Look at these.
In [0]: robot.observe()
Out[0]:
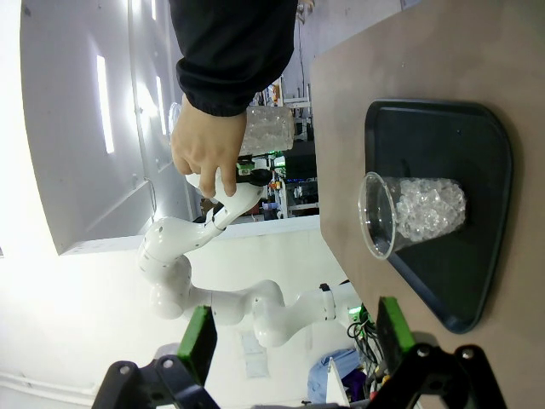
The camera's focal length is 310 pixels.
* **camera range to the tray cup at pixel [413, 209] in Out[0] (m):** 0.28
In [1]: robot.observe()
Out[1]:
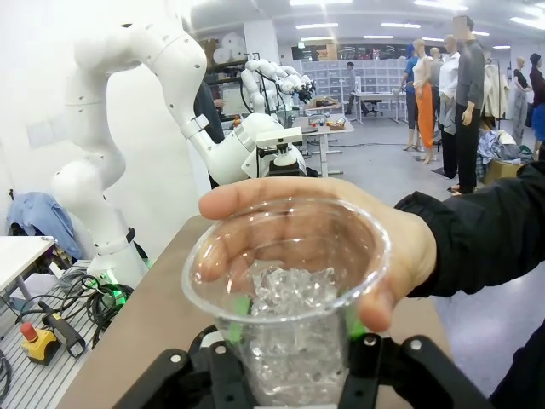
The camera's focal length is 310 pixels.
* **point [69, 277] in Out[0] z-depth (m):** 1.83
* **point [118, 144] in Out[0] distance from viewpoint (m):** 3.08
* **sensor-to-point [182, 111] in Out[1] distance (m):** 0.57
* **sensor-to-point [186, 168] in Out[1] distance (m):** 1.70
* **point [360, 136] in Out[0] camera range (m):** 0.59
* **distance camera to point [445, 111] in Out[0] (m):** 0.30
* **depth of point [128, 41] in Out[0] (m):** 3.23
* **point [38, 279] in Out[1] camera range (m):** 1.25
